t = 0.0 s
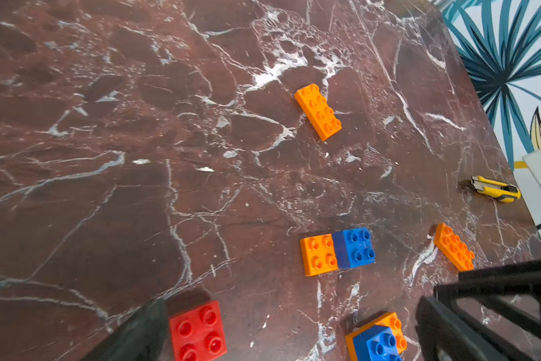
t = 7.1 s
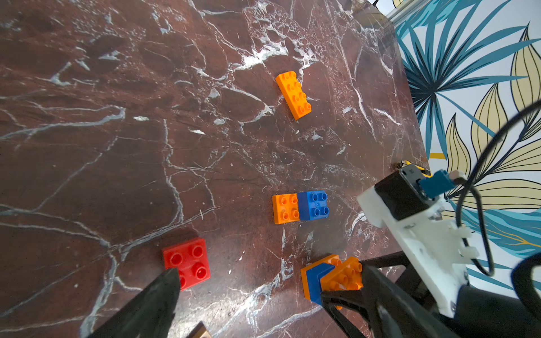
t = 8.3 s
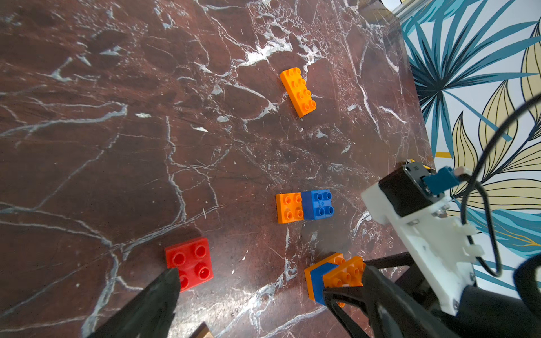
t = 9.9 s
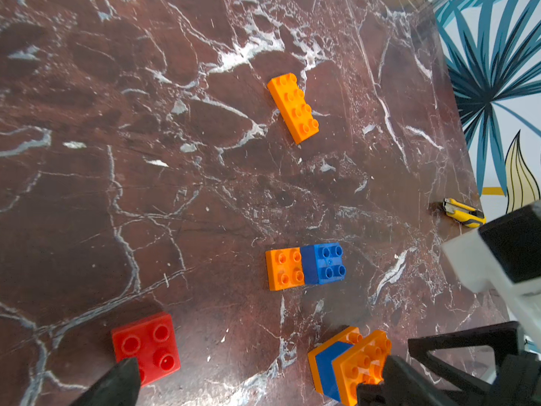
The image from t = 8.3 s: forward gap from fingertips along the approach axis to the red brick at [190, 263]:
4.0 cm.
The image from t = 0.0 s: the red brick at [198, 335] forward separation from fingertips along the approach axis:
4.2 cm.
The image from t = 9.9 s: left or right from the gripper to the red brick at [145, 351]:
Left.
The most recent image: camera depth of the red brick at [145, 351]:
14.4 cm.
